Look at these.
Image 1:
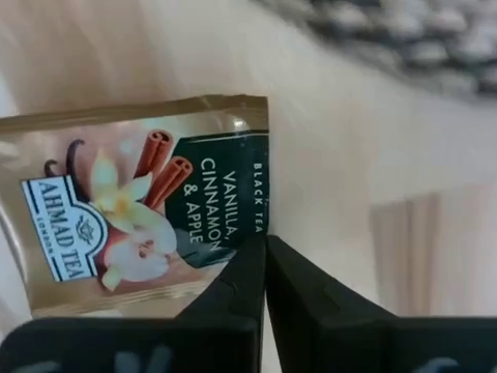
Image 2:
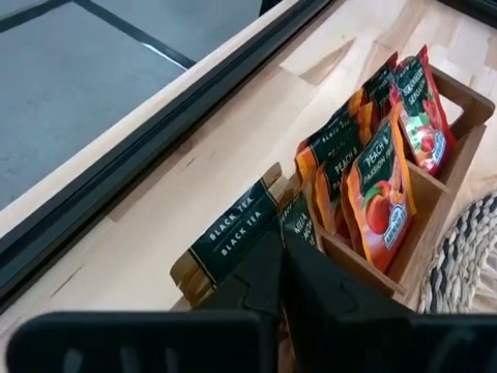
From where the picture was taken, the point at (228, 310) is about 60 mm away.
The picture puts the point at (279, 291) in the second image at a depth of 70 mm.
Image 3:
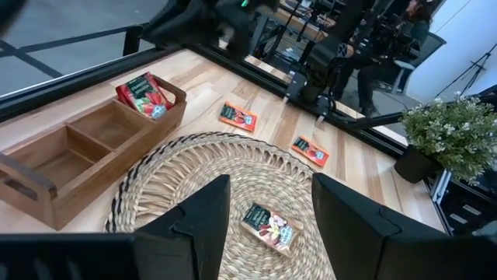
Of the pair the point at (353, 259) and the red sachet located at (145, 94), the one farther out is the red sachet located at (145, 94).
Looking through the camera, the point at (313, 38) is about 1730 mm away.
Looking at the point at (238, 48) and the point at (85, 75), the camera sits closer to the point at (238, 48).
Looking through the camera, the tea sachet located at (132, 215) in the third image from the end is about 92 mm away.
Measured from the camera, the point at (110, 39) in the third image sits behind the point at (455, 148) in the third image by 1806 mm.
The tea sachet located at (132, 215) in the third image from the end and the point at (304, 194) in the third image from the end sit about 51 mm from each other.
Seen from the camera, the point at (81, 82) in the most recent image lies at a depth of 404 mm.
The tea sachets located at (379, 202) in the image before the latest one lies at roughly 171 mm from the camera.
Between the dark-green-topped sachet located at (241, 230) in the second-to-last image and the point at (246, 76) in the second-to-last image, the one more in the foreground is the dark-green-topped sachet located at (241, 230) in the second-to-last image.
